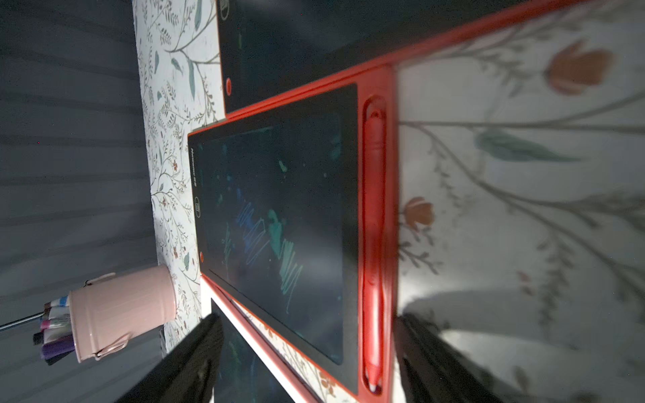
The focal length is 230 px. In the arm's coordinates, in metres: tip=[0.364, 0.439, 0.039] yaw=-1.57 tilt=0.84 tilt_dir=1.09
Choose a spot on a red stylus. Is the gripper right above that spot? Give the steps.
Red stylus: at (374, 227)
Going straight down, the gripper lands at: (344, 306)
Error right in the image ≈ 0.015 m
Error up in the image ≈ 0.040 m
Image right, in the arm's axes = (cos(yaw), sin(yaw)) = (cos(-1.57), sin(-1.57)) = (0.001, -1.000)
Image up, in the arm's axes = (-sin(yaw), cos(yaw)) = (1.000, 0.001)
Move = error right × image right + error up × image up = 0.015 × (0.001, -1.000) + 0.040 × (1.000, 0.001) = (0.040, -0.015) m
Target = tip + move = (0.364, 0.439) + (0.040, -0.015) = (0.404, 0.424) m
Length of the move = √(0.040² + (-0.015)²) = 0.043 m
Lined up (within 0.02 m)? 0.043 ≥ 0.02, so no
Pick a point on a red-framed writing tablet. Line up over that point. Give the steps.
Red-framed writing tablet: at (278, 210)
Going straight down, the gripper lands at: (344, 306)
Error right in the image ≈ -0.049 m
Error up in the image ≈ 0.039 m
Image right, in the arm's axes = (cos(yaw), sin(yaw)) = (cos(-1.57), sin(-1.57)) = (0.001, -1.000)
Image up, in the arm's axes = (-sin(yaw), cos(yaw)) = (1.000, 0.001)
Move = error right × image right + error up × image up = -0.049 × (0.001, -1.000) + 0.039 × (1.000, 0.001) = (0.039, 0.049) m
Target = tip + move = (0.364, 0.439) + (0.039, 0.049) = (0.403, 0.488) m
Length of the move = √(0.039² + 0.049²) = 0.063 m
Lined up before the move (within 0.02 m)? 0.063 ≥ 0.02, so no
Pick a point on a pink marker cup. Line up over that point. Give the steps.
Pink marker cup: at (122, 310)
Going straight down, the gripper lands at: (344, 306)
Error right in the image ≈ -0.335 m
Error up in the image ≈ -0.124 m
Image right, in the arm's axes = (cos(yaw), sin(yaw)) = (cos(-1.57), sin(-1.57)) = (0.001, -1.000)
Image up, in the arm's axes = (-sin(yaw), cos(yaw)) = (1.000, 0.001)
Move = error right × image right + error up × image up = -0.335 × (0.001, -1.000) + (-0.124) × (1.000, 0.001) = (-0.124, 0.335) m
Target = tip + move = (0.364, 0.439) + (-0.124, 0.335) = (0.240, 0.774) m
Length of the move = √((-0.124)² + 0.335²) = 0.357 m
Lined up before the move (within 0.02 m)? 0.357 ≥ 0.02, so no
